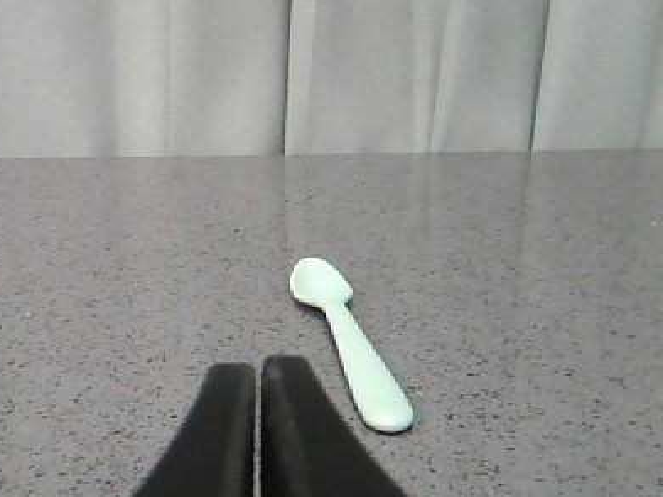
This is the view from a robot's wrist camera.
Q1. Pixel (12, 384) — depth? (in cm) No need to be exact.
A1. The depth is 37 centimetres.

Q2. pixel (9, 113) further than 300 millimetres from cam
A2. yes

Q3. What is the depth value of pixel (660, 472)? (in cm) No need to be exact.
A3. Pixel (660, 472) sits about 34 centimetres away.

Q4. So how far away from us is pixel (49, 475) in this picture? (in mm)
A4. I'd say 314 millimetres.

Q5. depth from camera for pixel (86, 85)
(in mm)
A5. Close to 717 millimetres.

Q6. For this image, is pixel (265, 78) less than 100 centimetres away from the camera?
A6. yes

